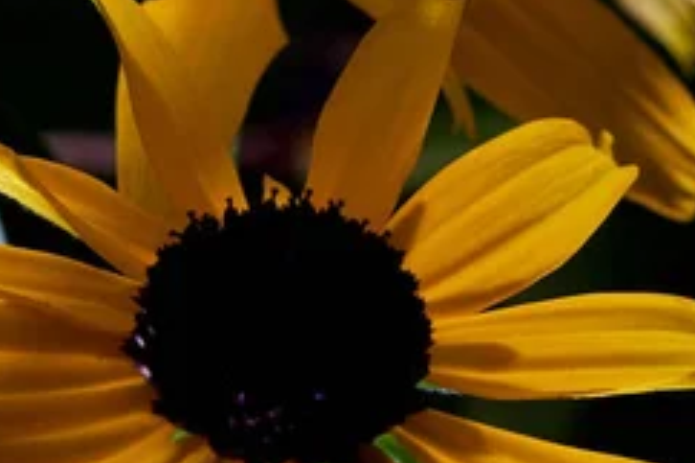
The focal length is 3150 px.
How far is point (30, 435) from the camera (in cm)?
19.4
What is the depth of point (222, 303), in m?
0.199
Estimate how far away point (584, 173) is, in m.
0.205
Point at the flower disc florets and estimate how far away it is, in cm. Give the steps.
Location: (282, 335)
Edges: (139, 309), (429, 358)
Apparent size = √((429 − 139)² + (358 − 309)²) = 294 px
True size ≈ 1.9 cm
Distance = focal length × true size / apparent size = 3150 × 1.9 / 294 = 20.4 cm
